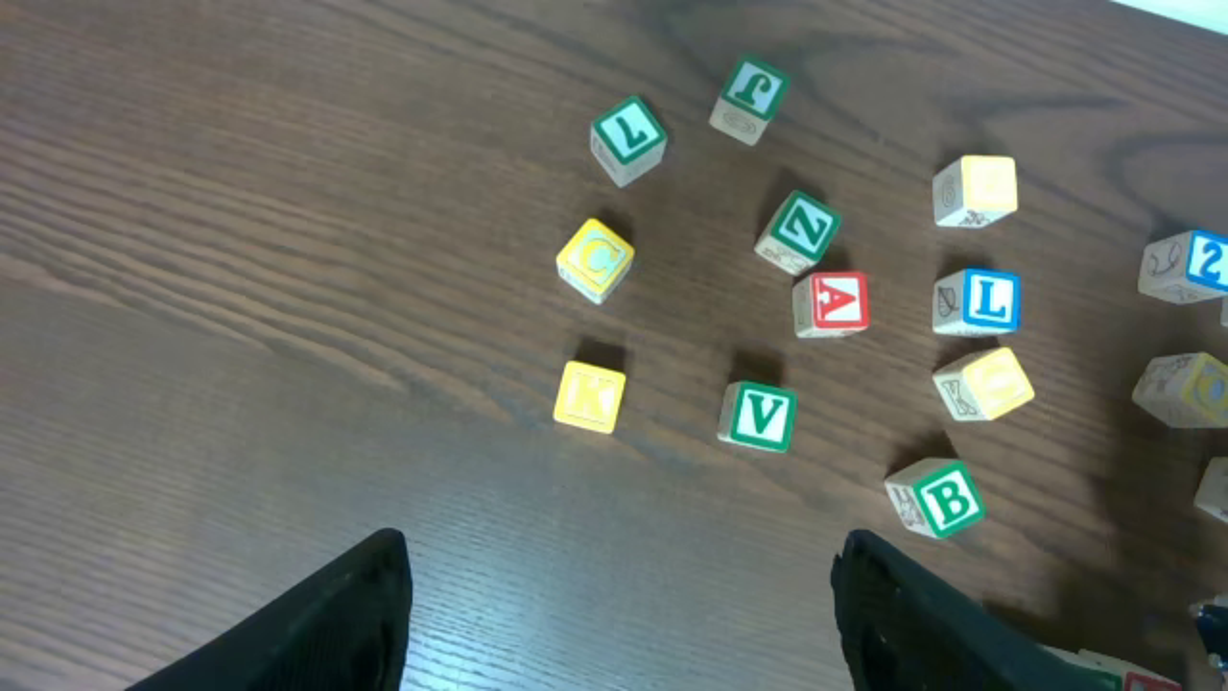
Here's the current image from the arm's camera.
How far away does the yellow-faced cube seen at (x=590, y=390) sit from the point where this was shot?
0.307 m

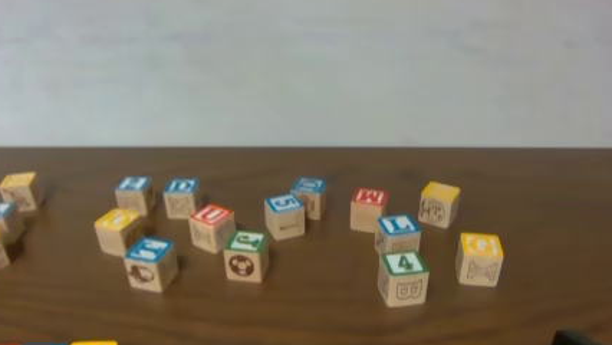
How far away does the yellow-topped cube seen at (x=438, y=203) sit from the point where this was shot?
0.438 m

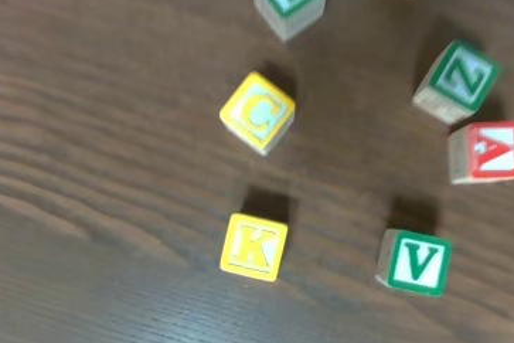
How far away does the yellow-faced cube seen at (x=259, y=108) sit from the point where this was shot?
0.240 m

